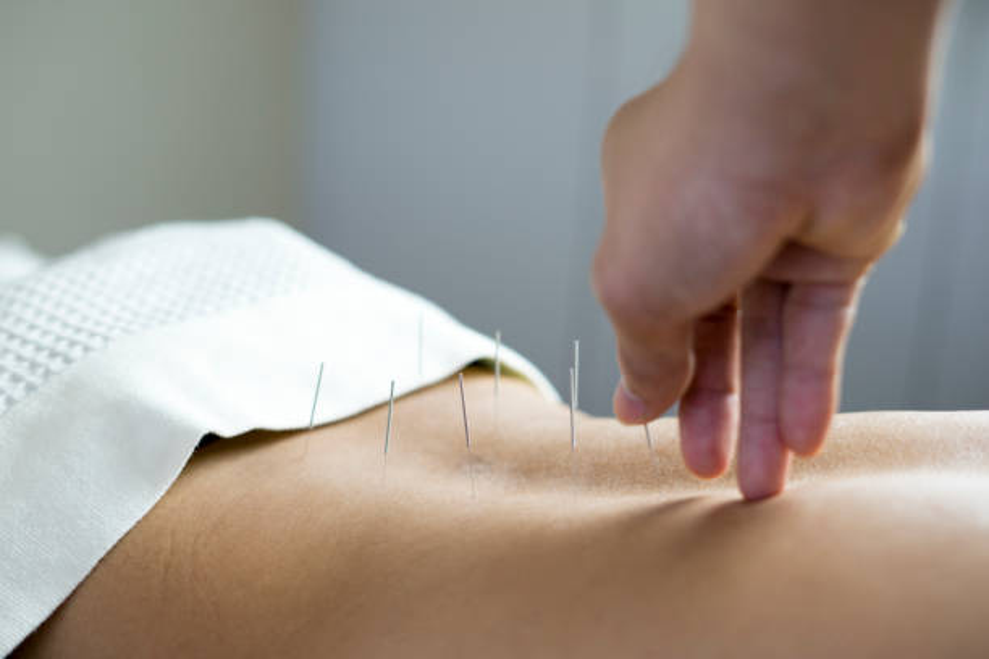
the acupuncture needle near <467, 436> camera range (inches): 20
